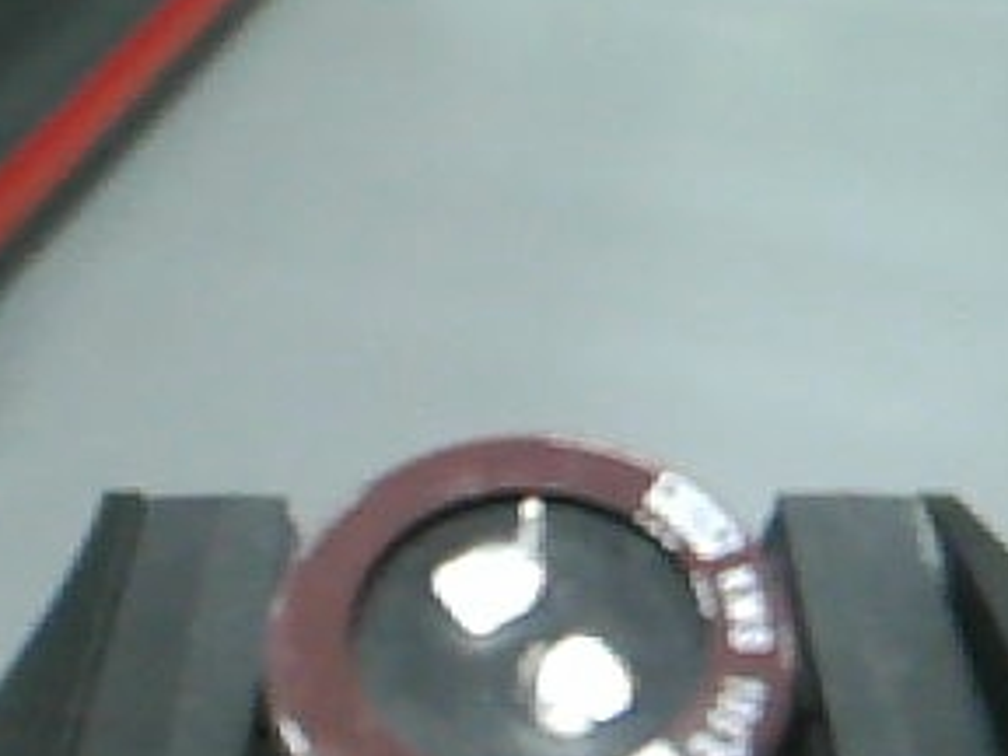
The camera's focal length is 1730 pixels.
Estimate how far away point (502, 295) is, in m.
1.888
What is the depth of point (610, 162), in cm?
211.1
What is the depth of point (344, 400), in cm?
174.5
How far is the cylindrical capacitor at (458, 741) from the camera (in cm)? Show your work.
Physical span ≈ 2.8 cm
Edge pixels: (278, 741), (782, 741)
Apparent span = 782 − 278 = 504 px
Depth = focal length × physical span ÷ apparent span = 1730 × 2.8 ÷ 504 = 9.6 cm
